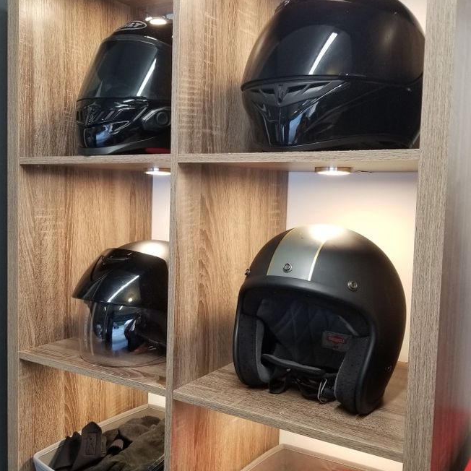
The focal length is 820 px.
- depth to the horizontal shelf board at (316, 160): 1107 millimetres.
